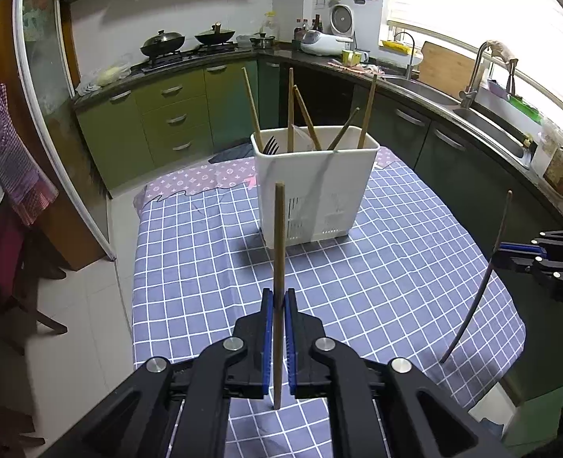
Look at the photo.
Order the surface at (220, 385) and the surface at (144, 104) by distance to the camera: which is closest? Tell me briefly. Closer: the surface at (220, 385)
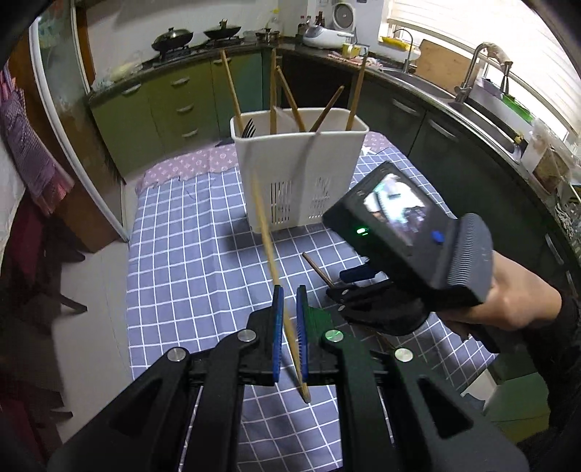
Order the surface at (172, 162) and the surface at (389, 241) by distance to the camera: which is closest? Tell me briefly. Closer: the surface at (389, 241)
